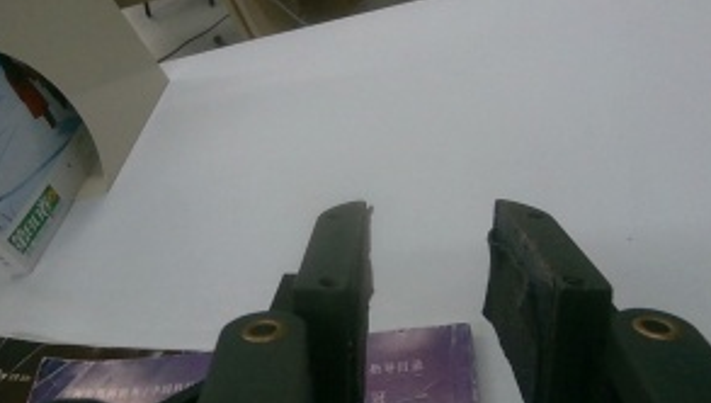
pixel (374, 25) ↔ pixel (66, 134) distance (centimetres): 23.0
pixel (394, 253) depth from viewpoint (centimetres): 24.3
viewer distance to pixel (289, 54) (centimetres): 41.6
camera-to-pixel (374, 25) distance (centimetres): 40.0
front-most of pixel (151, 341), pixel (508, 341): pixel (508, 341)
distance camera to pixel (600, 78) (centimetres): 27.5
